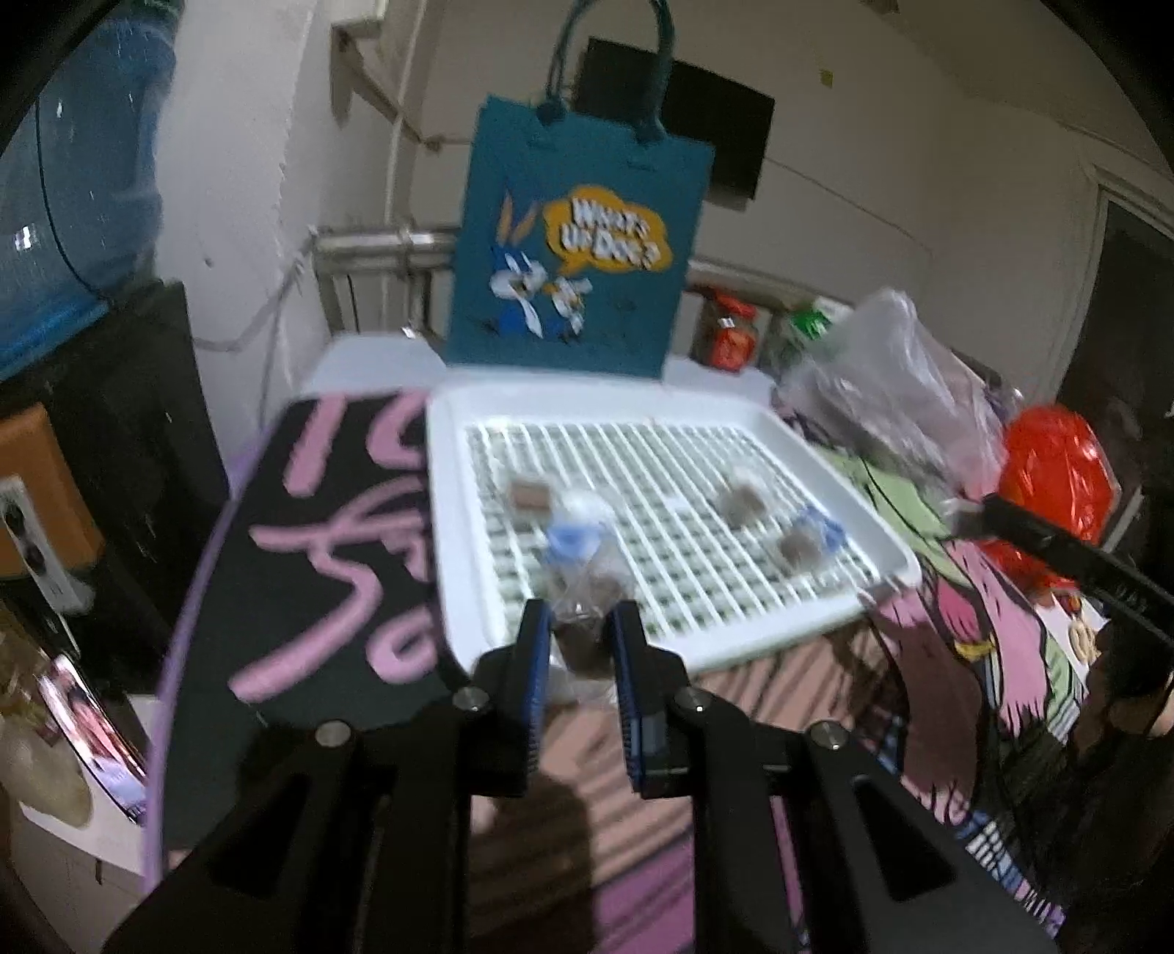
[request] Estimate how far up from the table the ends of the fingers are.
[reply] 8.0 centimeters
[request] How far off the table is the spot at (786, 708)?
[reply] 0.0 centimeters
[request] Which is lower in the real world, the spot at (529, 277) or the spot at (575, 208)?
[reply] The spot at (529, 277)
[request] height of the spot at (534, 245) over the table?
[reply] 13.0 centimeters
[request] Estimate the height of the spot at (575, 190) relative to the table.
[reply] 19.7 centimeters
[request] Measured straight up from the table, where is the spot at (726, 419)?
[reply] 1.6 centimeters
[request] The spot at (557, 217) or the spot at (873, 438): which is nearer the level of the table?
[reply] The spot at (873, 438)
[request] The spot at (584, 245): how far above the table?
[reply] 13.7 centimeters
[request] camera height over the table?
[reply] 18.6 centimeters
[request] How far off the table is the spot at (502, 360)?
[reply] 0.0 centimeters
